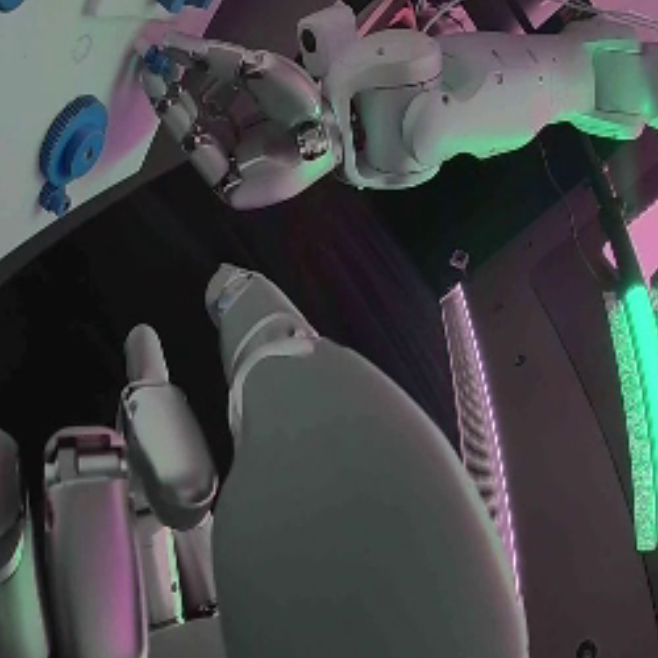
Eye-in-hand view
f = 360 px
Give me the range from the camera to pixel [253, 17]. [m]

0.378 m

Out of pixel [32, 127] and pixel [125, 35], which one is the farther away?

pixel [125, 35]

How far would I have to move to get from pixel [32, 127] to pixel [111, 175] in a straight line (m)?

0.166 m

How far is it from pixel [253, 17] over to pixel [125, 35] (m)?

0.234 m

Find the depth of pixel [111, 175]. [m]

0.321 m

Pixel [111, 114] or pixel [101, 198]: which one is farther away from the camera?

pixel [101, 198]

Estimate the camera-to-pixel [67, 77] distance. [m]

0.168 m

